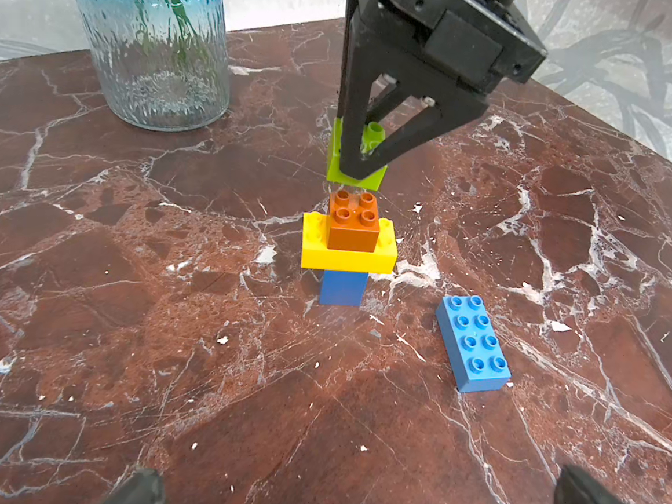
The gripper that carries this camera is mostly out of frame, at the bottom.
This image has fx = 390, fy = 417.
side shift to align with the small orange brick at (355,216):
Left by 2 mm
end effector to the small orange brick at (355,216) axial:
175 mm
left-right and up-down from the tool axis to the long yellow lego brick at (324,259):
Left by 23 mm, down by 27 mm
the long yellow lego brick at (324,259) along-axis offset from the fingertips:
172 mm
